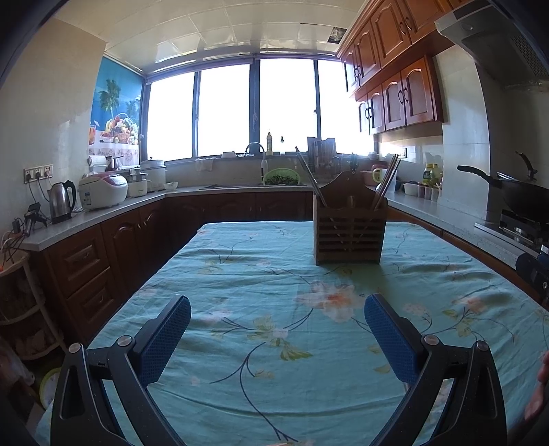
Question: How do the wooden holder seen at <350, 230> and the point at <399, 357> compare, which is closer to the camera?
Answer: The point at <399, 357>

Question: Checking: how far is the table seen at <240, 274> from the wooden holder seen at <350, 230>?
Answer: Approximately 25.0 cm

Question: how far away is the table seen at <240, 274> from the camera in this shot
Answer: Approximately 42.3 cm

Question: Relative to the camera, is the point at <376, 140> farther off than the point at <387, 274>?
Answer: Yes

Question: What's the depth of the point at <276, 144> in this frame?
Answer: Approximately 196.7 cm

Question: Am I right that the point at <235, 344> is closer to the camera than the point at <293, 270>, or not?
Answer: Yes

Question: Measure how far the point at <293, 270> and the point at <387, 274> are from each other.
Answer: Approximately 19.8 cm

